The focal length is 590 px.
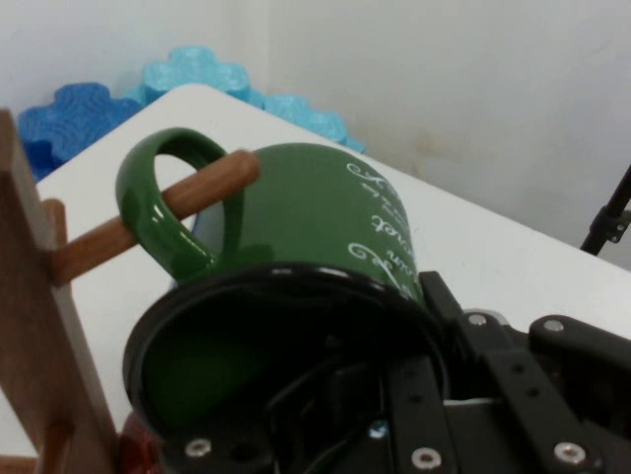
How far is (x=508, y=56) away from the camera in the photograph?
0.90 meters

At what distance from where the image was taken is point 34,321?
5.87 inches

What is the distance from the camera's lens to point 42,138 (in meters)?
0.63

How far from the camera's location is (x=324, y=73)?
3.578 ft

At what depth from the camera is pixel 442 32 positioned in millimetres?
929

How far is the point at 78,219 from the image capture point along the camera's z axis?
1.738 ft

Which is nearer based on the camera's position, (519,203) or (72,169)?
(72,169)

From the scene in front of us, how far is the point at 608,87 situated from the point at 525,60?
4.83 inches

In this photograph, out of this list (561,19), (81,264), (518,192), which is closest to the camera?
(81,264)

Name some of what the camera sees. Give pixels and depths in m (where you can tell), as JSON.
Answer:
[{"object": "linkage", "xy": [512, 386]}, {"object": "green enamel mug", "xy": [316, 213]}, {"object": "mug tree", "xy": [35, 325], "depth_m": 0.150}]

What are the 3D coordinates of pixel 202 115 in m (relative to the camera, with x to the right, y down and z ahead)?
(-0.122, -0.130, 0.640)

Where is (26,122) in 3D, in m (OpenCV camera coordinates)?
(-0.313, -0.122, 0.649)

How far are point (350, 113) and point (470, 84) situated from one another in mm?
243

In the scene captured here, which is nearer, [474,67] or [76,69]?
[76,69]

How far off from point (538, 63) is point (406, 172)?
0.33 m

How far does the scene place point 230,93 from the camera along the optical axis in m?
0.76

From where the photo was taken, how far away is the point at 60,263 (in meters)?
0.15

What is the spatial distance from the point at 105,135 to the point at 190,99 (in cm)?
9.9
